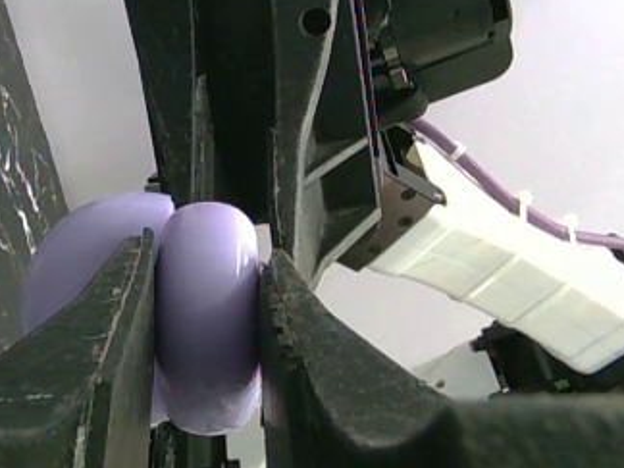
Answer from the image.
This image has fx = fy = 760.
(1) I want to know how far the purple charging case seen at [205, 330] is from the camera. A rough figure will do.
Solution: 14 centimetres.
(2) Given the spot at [397, 35] and the spot at [51, 220], return the one farther from the camera.
Solution: I'd go with the spot at [51, 220].
(3) I want to know how far the spot at [135, 203] is from the camera. A rough figure will do.
Solution: Roughly 15 centimetres.
(4) Which is nearer to the camera, would you say: the spot at [411, 137] or the spot at [104, 355]?
Solution: That's the spot at [104, 355].
(5) What distance separates the spot at [139, 420] from the camera? A rough figure will do.
Solution: It's roughly 11 centimetres from the lens.
(6) how about the spot at [478, 99], is it farther than 60 centimetres from the camera
(yes/no)
Solution: yes
(7) what's the real distance the spot at [135, 203] to the purple charging case seen at [205, 330]
A rough figure will do.
Solution: About 3 centimetres, straight-line.
